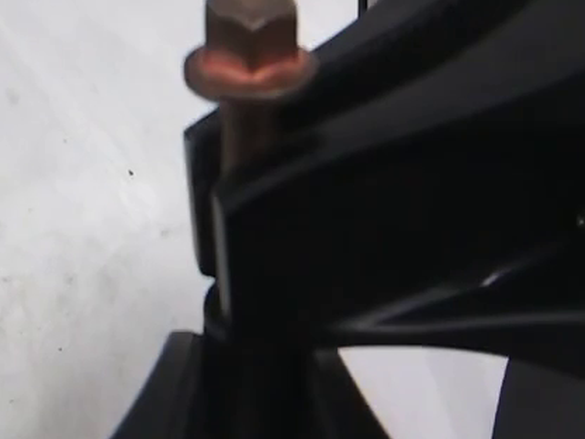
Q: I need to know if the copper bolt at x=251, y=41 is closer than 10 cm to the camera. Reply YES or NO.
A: YES
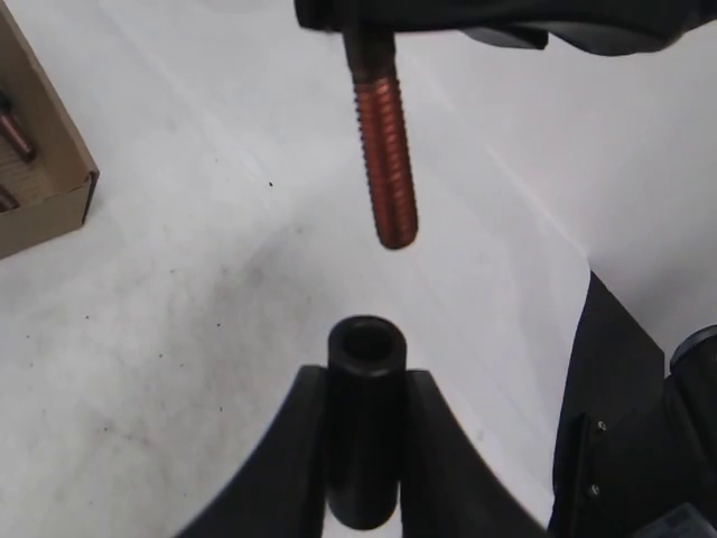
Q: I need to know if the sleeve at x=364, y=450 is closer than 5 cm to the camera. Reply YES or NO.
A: NO
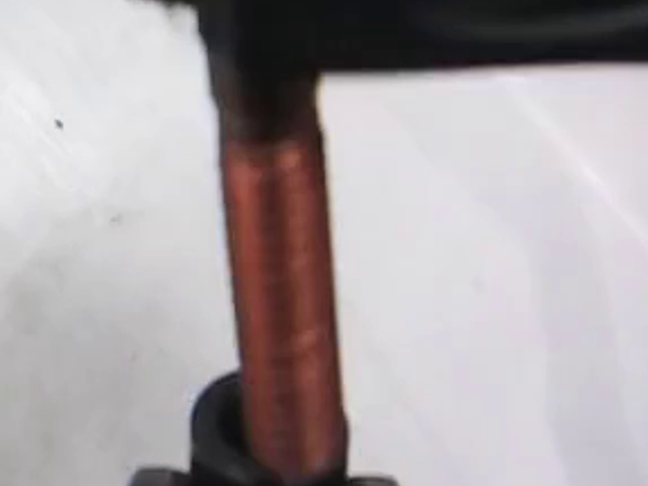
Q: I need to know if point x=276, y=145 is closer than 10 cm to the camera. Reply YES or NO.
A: YES
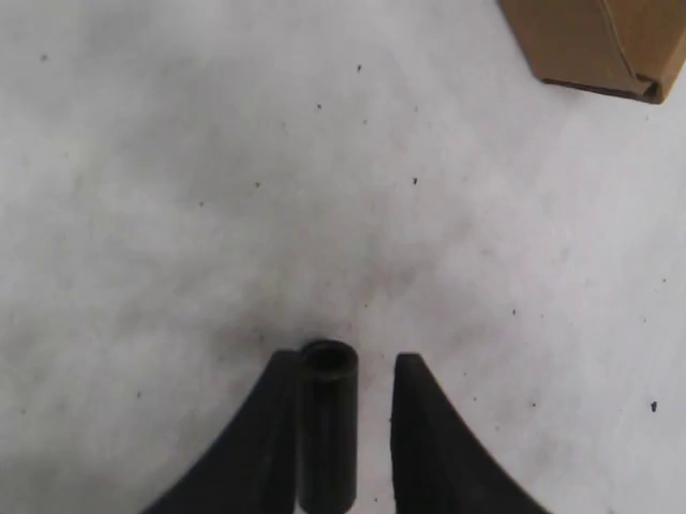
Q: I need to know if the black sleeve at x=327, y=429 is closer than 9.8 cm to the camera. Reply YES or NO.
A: NO
